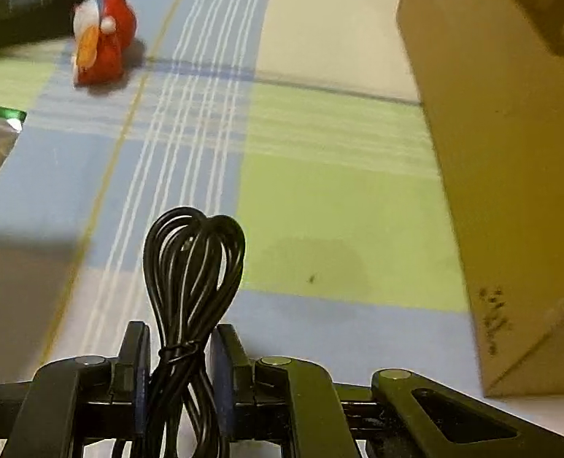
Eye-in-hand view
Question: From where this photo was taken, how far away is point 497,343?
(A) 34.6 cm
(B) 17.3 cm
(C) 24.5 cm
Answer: C

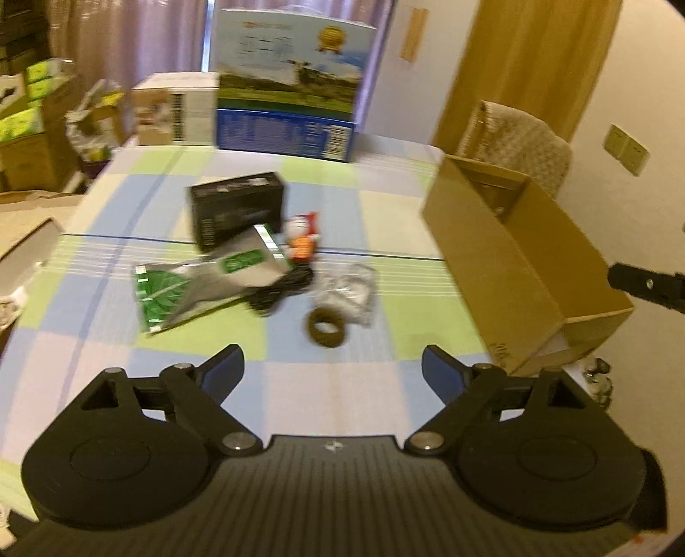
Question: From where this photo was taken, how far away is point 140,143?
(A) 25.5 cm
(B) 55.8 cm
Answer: B

